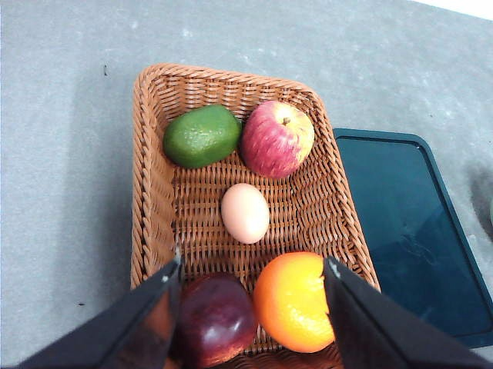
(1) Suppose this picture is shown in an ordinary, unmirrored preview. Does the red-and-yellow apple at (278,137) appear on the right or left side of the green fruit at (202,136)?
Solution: right
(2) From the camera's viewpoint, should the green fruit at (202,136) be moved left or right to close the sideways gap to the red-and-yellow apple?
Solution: right
